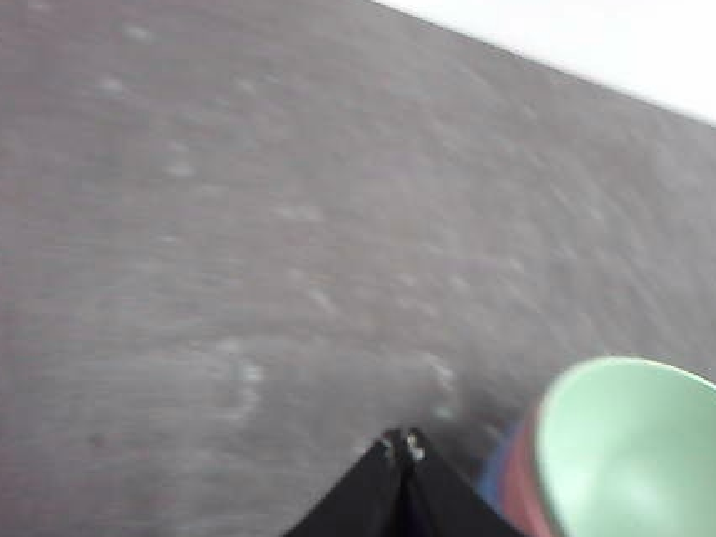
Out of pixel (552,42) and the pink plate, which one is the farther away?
not in this picture
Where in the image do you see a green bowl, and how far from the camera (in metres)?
(683,484), 0.381m
